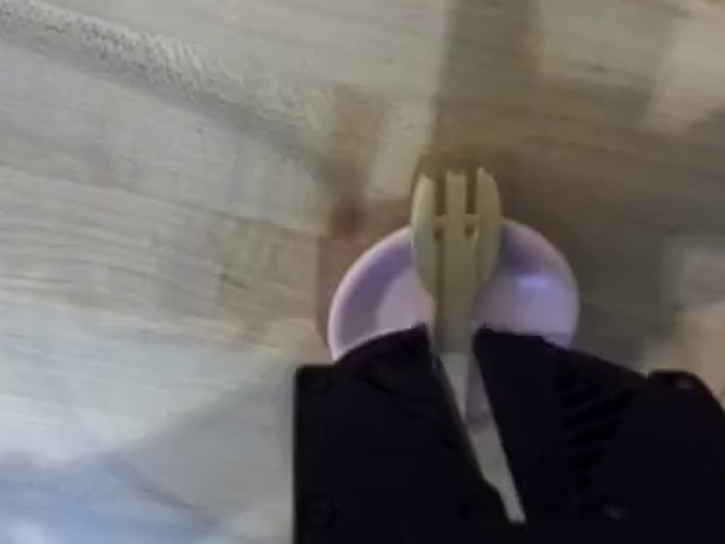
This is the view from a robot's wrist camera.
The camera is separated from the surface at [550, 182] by 0.202 m.
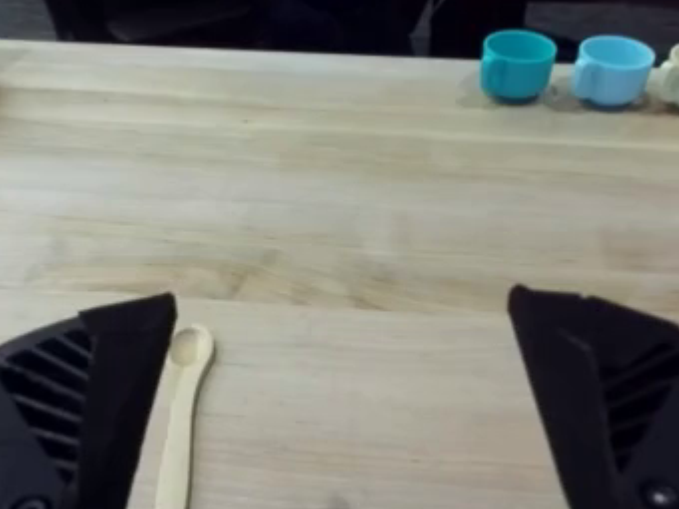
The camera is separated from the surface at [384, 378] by 0.365 m.
